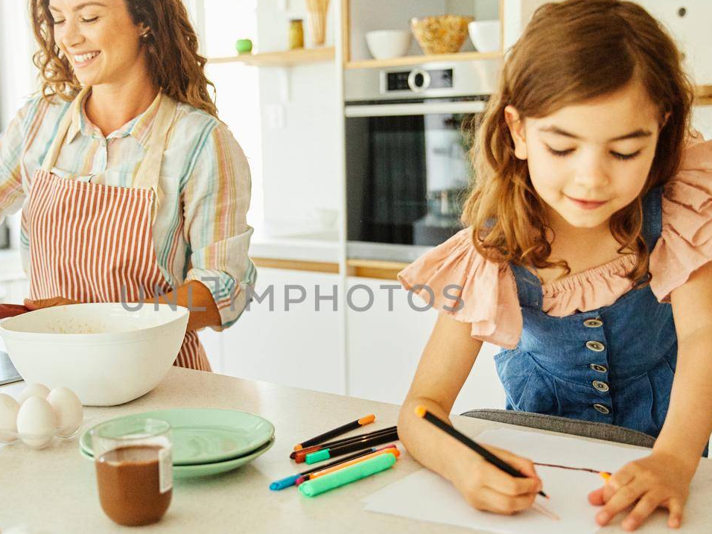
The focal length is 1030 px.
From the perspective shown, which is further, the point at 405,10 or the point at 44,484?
the point at 405,10

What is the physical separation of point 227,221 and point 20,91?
2.44 metres

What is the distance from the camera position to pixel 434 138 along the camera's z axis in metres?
3.22

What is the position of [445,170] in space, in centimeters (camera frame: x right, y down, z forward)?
(27, -30, 322)

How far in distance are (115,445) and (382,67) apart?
246 cm

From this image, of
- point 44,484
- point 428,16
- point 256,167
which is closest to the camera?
point 44,484

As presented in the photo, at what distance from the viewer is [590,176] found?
4.08 feet

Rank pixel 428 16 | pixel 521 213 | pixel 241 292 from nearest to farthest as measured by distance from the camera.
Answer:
pixel 521 213 → pixel 241 292 → pixel 428 16

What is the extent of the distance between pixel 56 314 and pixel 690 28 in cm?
226

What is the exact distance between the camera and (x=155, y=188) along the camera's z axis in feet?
6.05

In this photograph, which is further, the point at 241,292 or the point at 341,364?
the point at 341,364

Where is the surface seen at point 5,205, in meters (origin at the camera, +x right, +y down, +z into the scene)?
(-0.72, -0.13, 2.10)

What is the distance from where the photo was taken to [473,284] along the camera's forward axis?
1.37m

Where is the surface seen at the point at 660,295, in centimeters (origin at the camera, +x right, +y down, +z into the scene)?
(39, 4, 136)

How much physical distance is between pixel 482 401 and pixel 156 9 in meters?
1.68

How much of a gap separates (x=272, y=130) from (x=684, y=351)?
2.96 m

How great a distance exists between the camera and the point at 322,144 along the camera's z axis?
3.95 m

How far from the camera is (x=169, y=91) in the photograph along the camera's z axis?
195 centimetres

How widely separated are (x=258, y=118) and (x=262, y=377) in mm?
1091

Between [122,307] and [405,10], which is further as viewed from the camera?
[405,10]

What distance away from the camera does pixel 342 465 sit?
1.14m

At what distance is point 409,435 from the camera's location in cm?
121

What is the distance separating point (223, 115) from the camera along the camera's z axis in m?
4.23
